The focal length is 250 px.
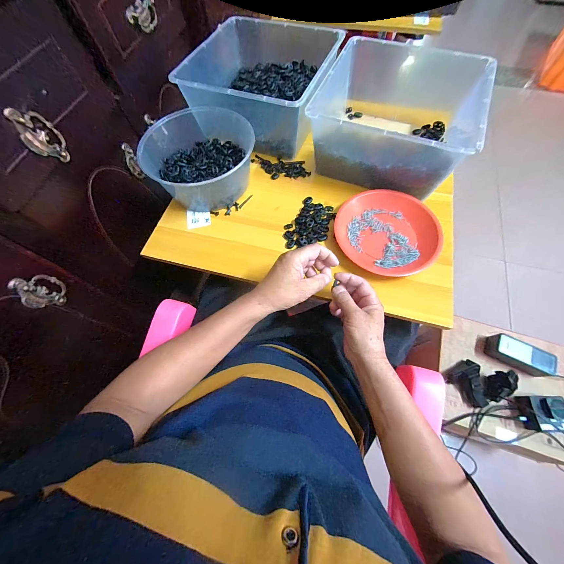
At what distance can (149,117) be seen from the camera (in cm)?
57.9

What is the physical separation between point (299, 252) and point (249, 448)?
9.58 inches

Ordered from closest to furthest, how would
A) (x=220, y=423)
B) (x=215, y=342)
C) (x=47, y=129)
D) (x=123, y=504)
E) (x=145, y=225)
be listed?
(x=123, y=504) < (x=220, y=423) < (x=215, y=342) < (x=47, y=129) < (x=145, y=225)

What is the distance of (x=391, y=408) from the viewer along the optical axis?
32.6 cm

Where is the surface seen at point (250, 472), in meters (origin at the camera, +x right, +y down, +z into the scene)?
(-0.029, 0.178, 0.230)

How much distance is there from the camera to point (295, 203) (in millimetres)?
536

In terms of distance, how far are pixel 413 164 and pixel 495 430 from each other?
630mm

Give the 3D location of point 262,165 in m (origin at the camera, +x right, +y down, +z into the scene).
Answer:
(-0.046, -0.278, 0.589)

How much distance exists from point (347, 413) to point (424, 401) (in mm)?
119

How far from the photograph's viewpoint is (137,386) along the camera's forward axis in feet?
0.996

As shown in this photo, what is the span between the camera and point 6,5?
1.034 ft

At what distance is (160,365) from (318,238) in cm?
34.9

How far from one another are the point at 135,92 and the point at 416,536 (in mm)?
897

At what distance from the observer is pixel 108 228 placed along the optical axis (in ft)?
1.821

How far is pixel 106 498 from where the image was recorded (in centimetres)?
16.2

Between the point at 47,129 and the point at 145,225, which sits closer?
the point at 47,129

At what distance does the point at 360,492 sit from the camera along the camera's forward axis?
244 mm

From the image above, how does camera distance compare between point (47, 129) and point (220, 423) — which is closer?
point (220, 423)

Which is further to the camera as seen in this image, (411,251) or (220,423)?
(411,251)

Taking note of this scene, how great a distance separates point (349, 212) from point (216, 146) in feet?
1.121

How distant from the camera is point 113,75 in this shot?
478mm

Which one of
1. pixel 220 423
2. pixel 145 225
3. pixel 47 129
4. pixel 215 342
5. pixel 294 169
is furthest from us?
pixel 145 225

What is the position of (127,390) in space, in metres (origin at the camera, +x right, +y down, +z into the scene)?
(-0.188, 0.132, 0.301)
